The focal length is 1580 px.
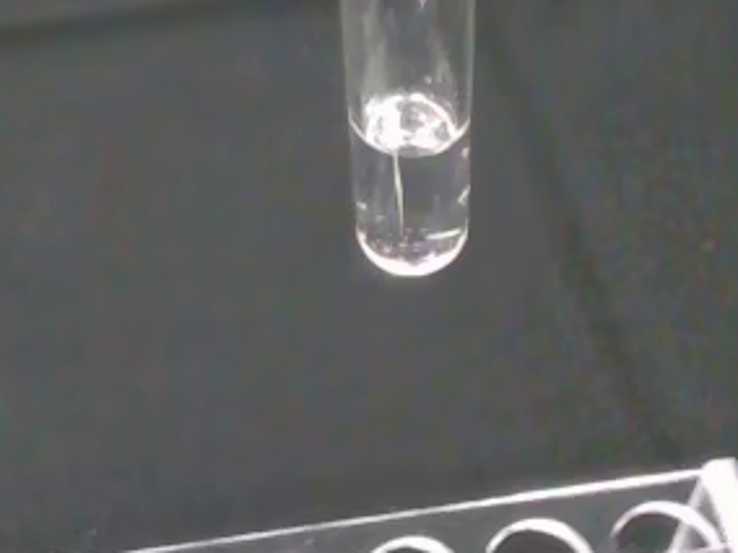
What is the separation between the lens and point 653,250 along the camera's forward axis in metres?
0.436

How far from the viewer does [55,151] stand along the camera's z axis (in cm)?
44.8

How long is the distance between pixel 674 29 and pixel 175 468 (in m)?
0.208

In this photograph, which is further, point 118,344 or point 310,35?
point 310,35

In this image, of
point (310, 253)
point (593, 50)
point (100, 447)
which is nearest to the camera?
point (100, 447)

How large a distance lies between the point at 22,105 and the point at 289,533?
0.168 metres

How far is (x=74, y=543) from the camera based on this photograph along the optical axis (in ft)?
1.229

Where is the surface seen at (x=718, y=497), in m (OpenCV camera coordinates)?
(0.076, 0.049, 0.360)

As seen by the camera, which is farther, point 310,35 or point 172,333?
point 310,35

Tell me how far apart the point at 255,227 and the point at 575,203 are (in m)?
0.088

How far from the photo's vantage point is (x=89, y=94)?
461mm

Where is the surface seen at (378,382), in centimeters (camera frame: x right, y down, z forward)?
(0.2, 2.7, 40.6)

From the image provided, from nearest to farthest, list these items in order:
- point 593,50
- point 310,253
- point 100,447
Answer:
point 100,447, point 310,253, point 593,50

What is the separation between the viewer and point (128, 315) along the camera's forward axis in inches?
16.33

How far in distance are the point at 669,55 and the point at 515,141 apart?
58mm

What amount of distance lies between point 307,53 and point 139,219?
3.14 inches

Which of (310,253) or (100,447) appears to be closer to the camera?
(100,447)

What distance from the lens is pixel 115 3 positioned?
0.485 metres

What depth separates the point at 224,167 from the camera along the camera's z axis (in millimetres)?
447

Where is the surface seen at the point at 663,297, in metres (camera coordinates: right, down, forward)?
(0.077, 0.005, 0.426)

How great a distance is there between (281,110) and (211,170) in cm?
3.0

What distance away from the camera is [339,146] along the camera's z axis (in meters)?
0.453

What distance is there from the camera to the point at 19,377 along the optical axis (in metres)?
0.402
